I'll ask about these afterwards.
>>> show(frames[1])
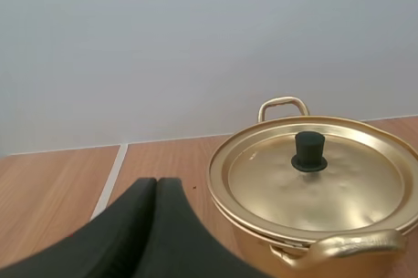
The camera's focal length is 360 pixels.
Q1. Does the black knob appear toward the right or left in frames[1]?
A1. right

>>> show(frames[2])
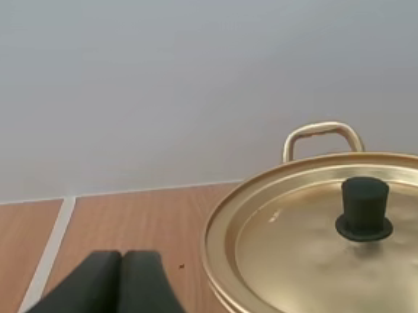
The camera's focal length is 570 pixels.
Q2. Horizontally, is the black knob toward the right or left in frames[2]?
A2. right

